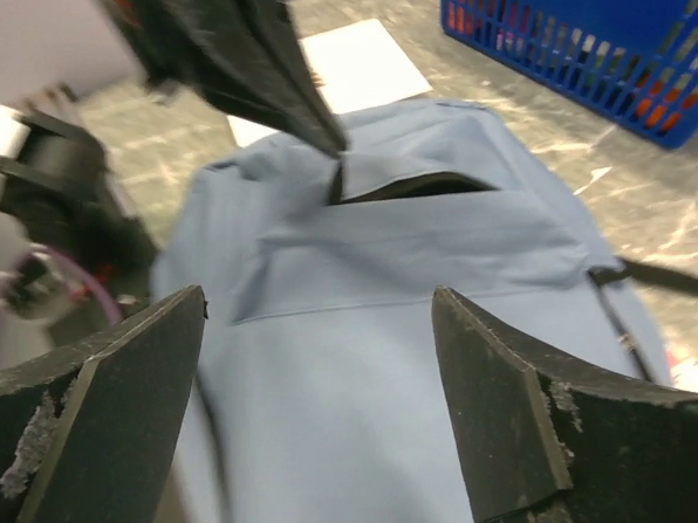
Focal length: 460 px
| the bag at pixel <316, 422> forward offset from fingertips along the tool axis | 0.007 meters |
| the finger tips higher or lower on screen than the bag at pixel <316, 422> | higher |
